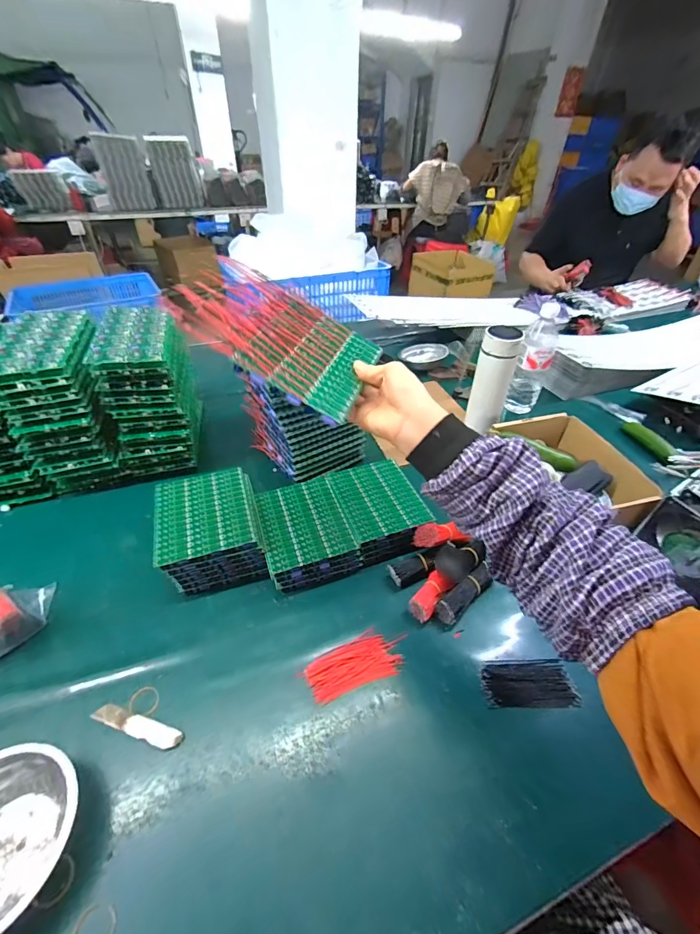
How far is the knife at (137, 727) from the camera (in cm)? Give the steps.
Opposite edges: (96, 710), (180, 743)
Real size across the line of sight: about 9.5 cm
Apparent size = sqrt((180 - 96)^2 + (743 - 710)^2) = 90 px
Focal length: about 380 px
Depth = focal length * real size / apparent size = 380 * 9.5 / 90 = 40.1 cm
